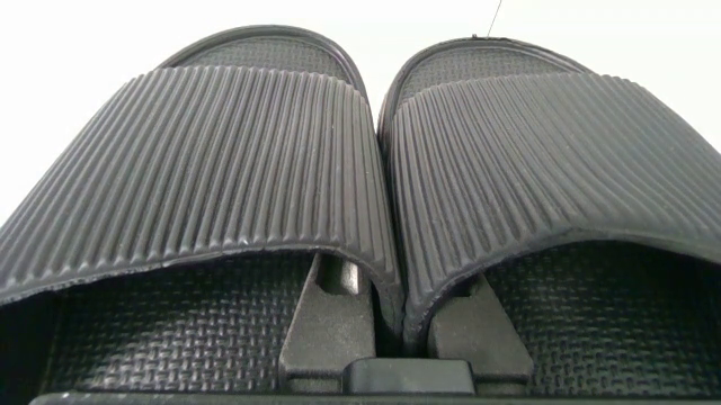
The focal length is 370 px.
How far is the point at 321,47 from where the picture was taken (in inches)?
5.31

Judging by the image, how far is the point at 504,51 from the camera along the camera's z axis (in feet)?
0.45

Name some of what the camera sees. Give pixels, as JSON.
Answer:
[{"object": "black slippers", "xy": [225, 146]}]
